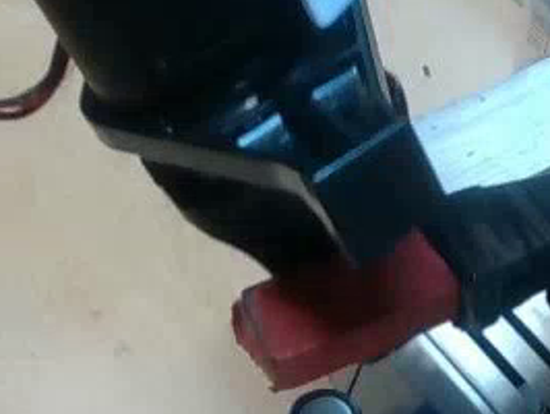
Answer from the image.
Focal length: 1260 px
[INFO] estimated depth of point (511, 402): 42.4 centimetres
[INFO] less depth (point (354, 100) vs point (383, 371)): point (354, 100)
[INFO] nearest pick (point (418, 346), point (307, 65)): point (307, 65)
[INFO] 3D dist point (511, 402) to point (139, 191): 20.9 centimetres
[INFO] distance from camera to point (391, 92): 27.8 centimetres
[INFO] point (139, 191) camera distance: 56.2 centimetres
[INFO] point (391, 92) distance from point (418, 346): 18.0 centimetres
